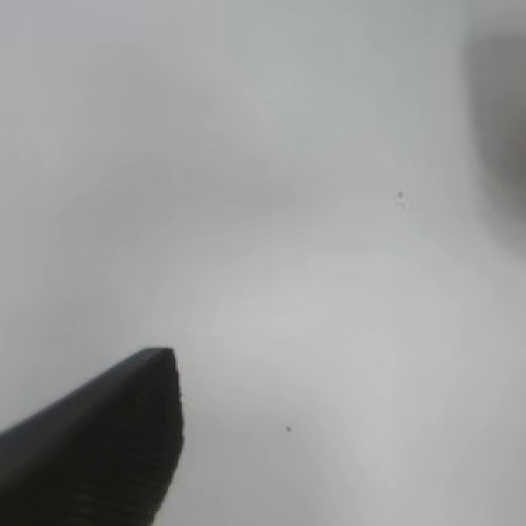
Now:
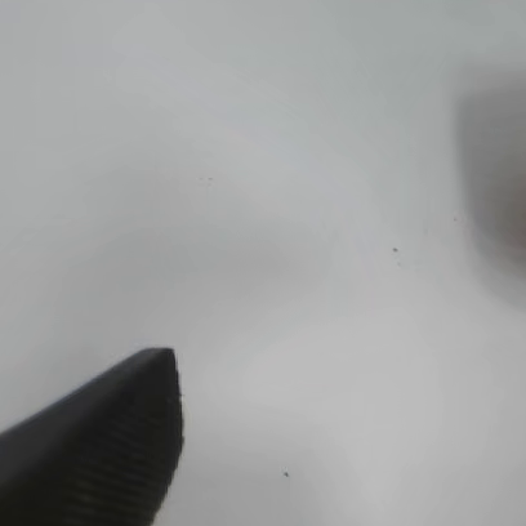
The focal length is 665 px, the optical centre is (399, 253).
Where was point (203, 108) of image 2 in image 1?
[194, 39]
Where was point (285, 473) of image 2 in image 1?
[288, 428]
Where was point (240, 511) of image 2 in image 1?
[242, 466]
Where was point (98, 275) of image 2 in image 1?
[90, 221]
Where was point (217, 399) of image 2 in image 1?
[216, 352]
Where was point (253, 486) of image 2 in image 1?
[255, 441]
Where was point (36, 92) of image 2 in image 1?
[17, 20]
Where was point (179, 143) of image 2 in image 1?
[171, 78]
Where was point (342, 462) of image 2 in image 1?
[344, 417]
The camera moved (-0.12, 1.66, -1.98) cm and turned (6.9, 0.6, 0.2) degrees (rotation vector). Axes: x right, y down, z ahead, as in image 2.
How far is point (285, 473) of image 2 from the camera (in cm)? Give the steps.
In image 1: (288, 428)
Lens distortion: small
With the camera's turn undone = (288, 428) rotated by (-6.9, -0.6, -0.2) degrees = (277, 518)
Disparity in y = 518 − 473 = 45 px
Pixels from centre = 518 − 253 = 265 px
Depth = (focal length × move down − pixels from centre × move ahead) / disparity = (665 × 1.66 − 265 × (-1.98)) / 45 = (1103.9 − (-524.7)) / 45 = 1628.6 / 45 = 36.2 cm
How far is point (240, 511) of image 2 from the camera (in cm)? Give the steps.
In image 1: (242, 466)
Lens distortion: small
With the camera's turn undone = (242, 466) rotated by (-6.9, -0.6, -0.2) degrees = (228, 560)
Disparity in y = 560 − 511 = 49 px
Pixels from centre = 560 − 253 = 307 px
Depth = (focal length × move down − pixels from centre × move ahead) / disparity = (665 × 1.66 − 307 × (-1.98)) / 49 = (1103.9 − (-607.86)) / 49 = 1711.76 / 49 = 34.9 cm
